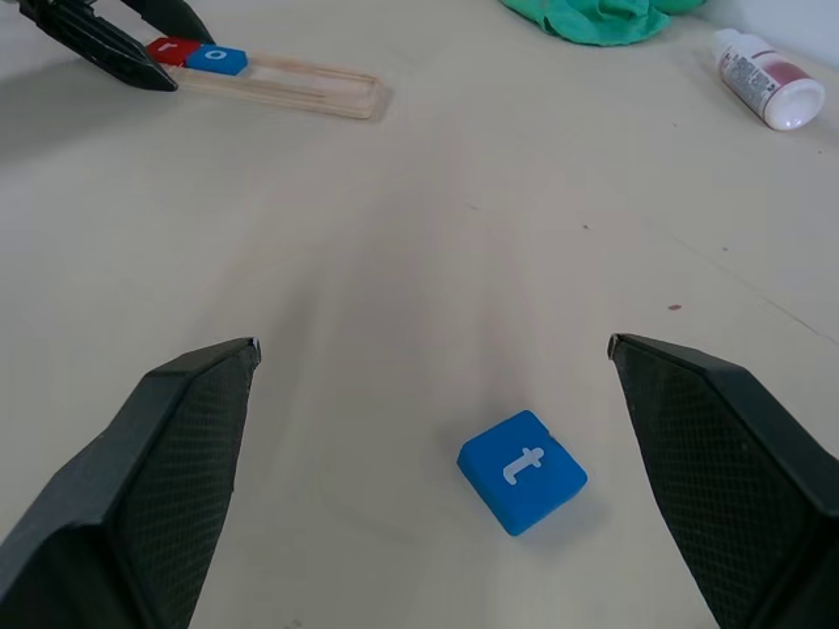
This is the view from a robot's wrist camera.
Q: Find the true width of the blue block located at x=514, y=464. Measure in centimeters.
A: 3.2 centimeters
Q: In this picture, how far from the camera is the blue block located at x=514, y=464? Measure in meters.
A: 0.172 meters
